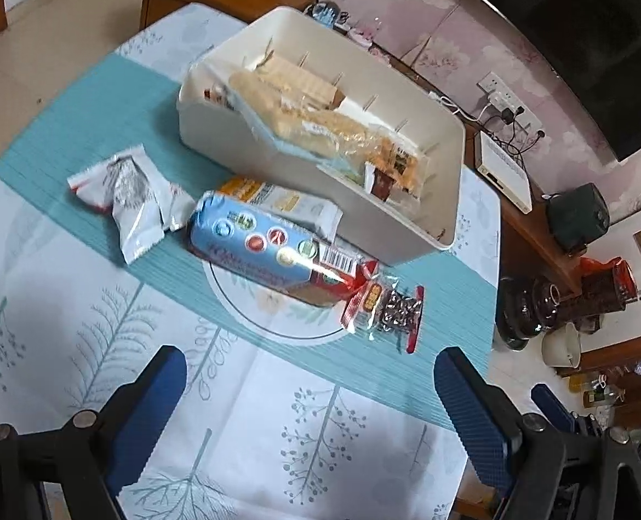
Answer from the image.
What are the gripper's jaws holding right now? Nothing; the jaws are open and empty.
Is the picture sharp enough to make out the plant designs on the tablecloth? Yes, the leafy plant designs are clear enough to make out.
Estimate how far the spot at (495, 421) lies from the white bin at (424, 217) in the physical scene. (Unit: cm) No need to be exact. 36 centimetres
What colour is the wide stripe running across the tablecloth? The wide stripe is teal.
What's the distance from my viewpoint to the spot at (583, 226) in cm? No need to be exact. 117 centimetres
